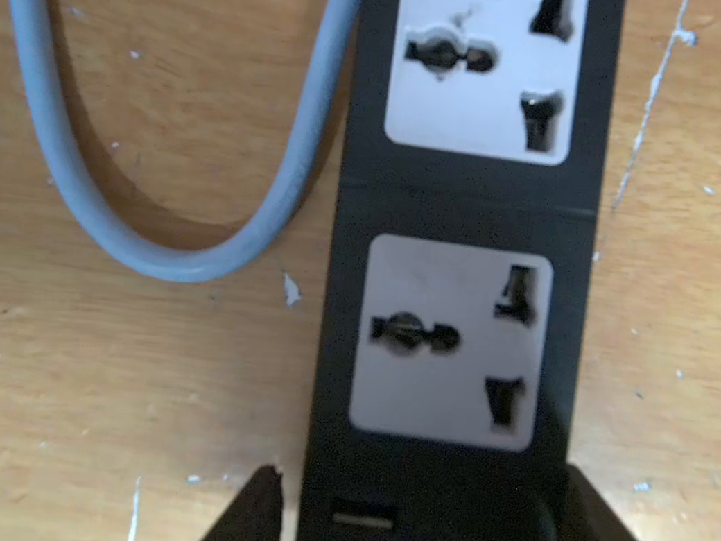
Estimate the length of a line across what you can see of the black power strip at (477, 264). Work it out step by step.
Actual span ≈ 4.5 cm
Edge pixels: (330, 247), (589, 278)
Span in the image = √((589 − 330)² + (278 − 247)²) = 261 px
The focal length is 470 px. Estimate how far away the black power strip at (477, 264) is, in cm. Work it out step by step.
Distance from the camera = focal length × actual span / span in the image = 470 × 4.5 / 261 = 8.1 cm
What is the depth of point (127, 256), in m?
0.110
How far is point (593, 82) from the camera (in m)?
0.080
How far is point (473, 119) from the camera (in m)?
0.080
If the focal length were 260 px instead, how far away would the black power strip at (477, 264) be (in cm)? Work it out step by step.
Distance from the camera = focal length × actual span / span in the image = 260 × 4.5 / 261 = 4.5 cm
